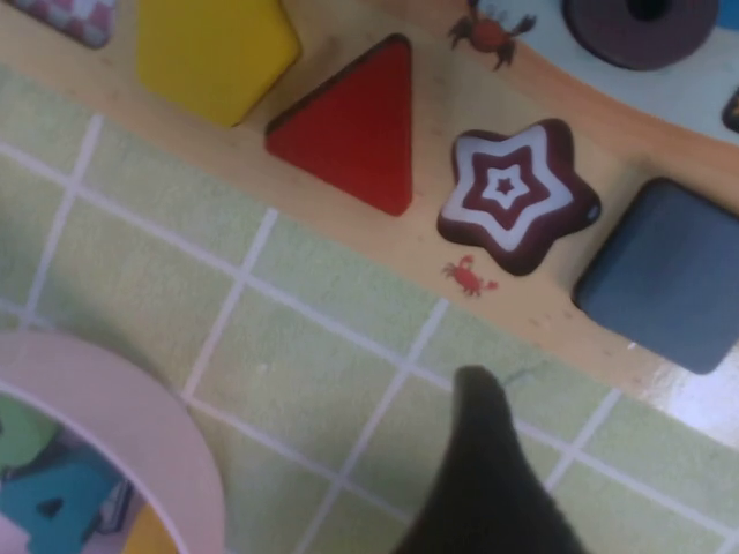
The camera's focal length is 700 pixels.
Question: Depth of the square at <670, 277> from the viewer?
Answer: about 0.158 m

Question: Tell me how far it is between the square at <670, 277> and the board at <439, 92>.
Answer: about 0.067 m

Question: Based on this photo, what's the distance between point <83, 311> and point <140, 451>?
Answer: about 0.058 m

